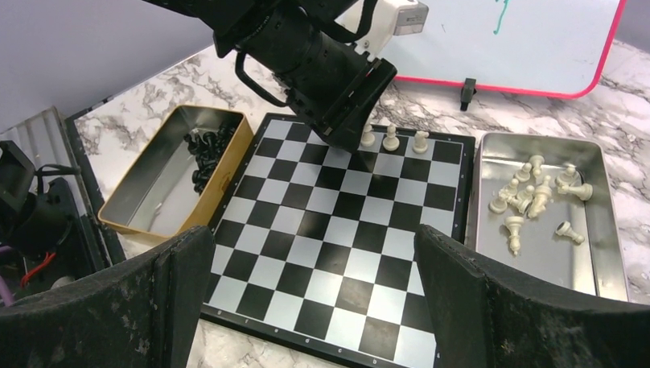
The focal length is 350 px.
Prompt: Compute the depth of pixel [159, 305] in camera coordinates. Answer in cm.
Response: 10.1 cm

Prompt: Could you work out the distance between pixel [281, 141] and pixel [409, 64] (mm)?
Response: 202 mm

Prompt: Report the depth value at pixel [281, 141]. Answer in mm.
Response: 465 mm

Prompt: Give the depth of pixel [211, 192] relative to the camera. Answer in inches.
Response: 16.1 in

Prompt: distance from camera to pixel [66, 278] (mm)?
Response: 406 mm

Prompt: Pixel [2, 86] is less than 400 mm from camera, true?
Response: nope

